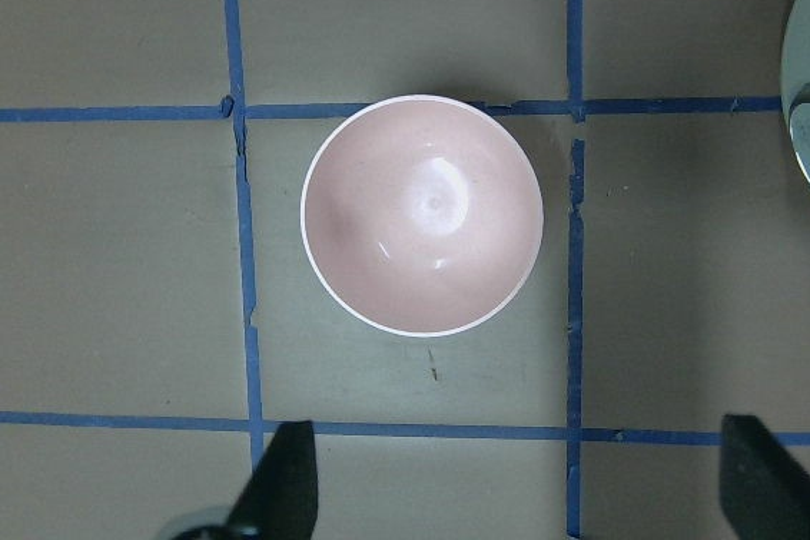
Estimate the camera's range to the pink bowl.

Roughly 46.6 cm from the viewpoint.

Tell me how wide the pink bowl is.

14.9 cm, roughly.

